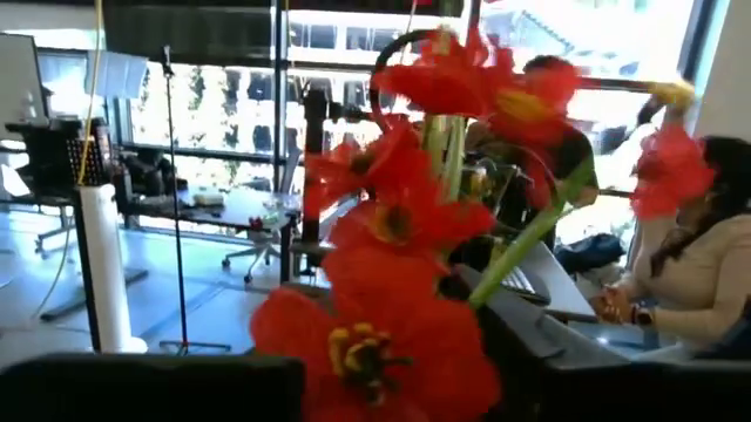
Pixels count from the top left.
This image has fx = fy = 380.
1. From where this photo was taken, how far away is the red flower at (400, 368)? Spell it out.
Seven centimetres
